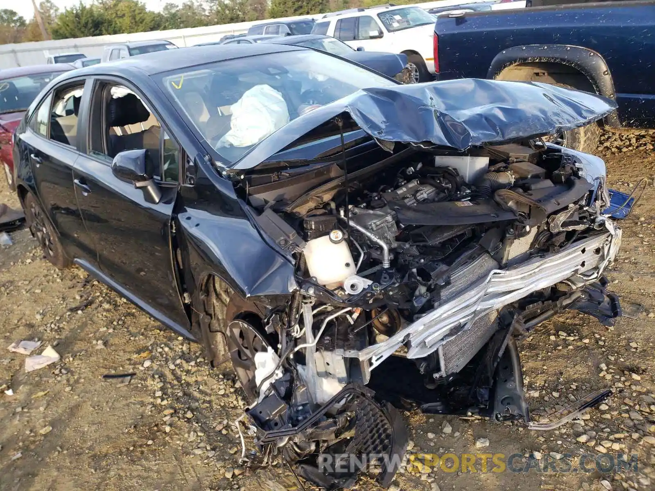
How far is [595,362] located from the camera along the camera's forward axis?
3041mm

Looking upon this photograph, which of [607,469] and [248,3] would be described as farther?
[248,3]

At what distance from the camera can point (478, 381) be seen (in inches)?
104

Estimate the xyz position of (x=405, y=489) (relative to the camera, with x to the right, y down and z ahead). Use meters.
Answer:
(0.35, 1.11, 2.41)

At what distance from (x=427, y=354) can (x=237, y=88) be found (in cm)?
193

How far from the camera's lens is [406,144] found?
9.05 ft

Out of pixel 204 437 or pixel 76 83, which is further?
pixel 76 83

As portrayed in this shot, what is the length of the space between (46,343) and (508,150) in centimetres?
362

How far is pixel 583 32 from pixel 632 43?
39 cm

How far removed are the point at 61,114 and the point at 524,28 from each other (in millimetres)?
4104

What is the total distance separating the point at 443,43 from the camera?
18.4 ft

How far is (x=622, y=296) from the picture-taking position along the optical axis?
3.58 meters

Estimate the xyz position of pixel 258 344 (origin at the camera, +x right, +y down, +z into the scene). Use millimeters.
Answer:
(-338, 487, 2598)

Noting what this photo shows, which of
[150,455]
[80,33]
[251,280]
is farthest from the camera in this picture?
[80,33]

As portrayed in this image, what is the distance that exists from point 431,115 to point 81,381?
2.86m

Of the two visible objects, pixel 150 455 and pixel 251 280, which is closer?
pixel 251 280

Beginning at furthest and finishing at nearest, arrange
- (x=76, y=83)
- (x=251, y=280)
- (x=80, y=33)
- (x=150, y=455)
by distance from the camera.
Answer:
(x=80, y=33) > (x=76, y=83) > (x=150, y=455) > (x=251, y=280)

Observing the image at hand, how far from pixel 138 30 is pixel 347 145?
4045cm

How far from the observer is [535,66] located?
5.07 meters

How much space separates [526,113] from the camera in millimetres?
2537

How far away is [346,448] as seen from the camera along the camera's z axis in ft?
7.63

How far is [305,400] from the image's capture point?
91.0 inches

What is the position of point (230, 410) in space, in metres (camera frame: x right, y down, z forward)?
(-0.56, 0.96, 3.08)
